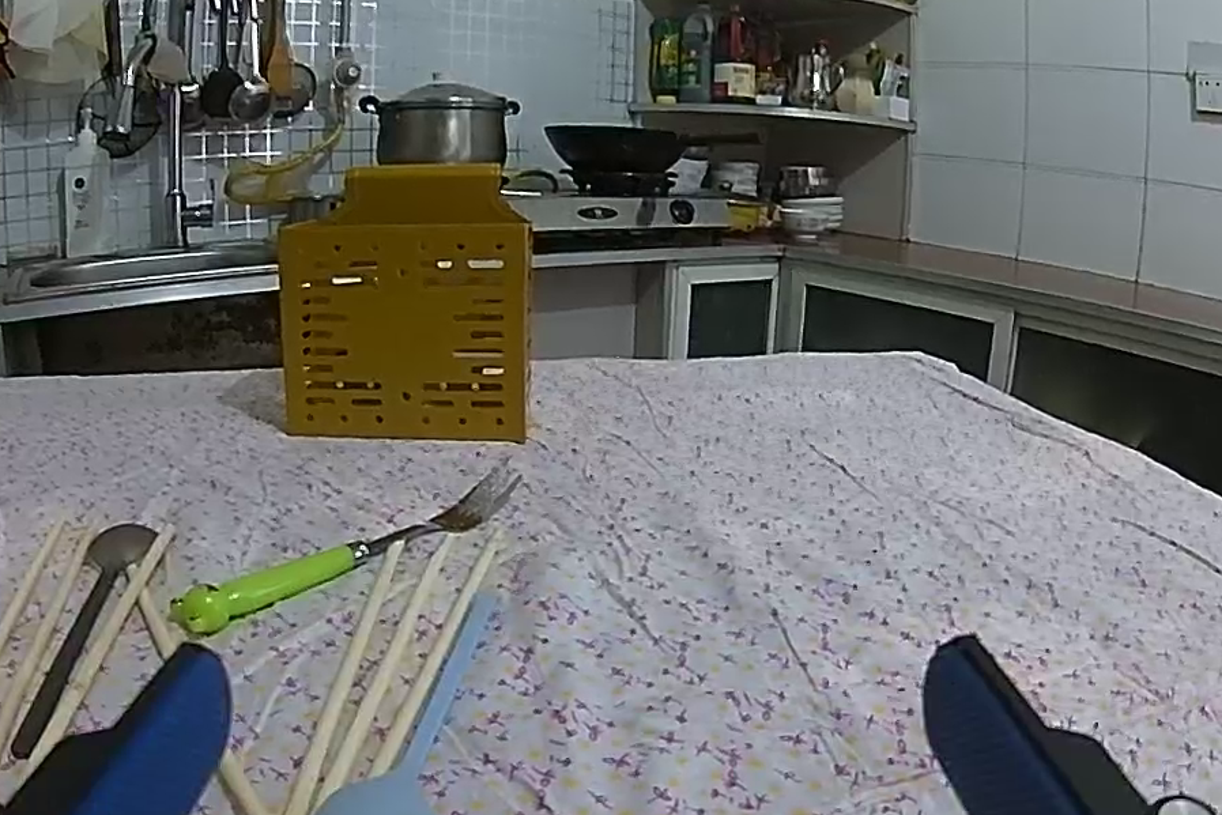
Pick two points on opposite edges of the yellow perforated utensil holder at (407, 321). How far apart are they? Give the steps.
True size ≈ 15.2 cm
Opposite edges: (279, 304), (530, 304)
Size in pixels = 530 − 279 = 251 px
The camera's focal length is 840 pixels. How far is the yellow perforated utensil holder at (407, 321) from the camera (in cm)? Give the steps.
Depth = focal length × true size ÷ size in pixels = 840 × 15.2 ÷ 251 = 50.9 cm
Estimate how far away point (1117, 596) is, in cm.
30.2
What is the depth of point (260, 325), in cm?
121.1
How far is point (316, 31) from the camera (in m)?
1.586
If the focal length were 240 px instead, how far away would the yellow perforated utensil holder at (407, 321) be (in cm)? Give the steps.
Depth = focal length × true size ÷ size in pixels = 240 × 15.2 ÷ 251 = 14.5 cm
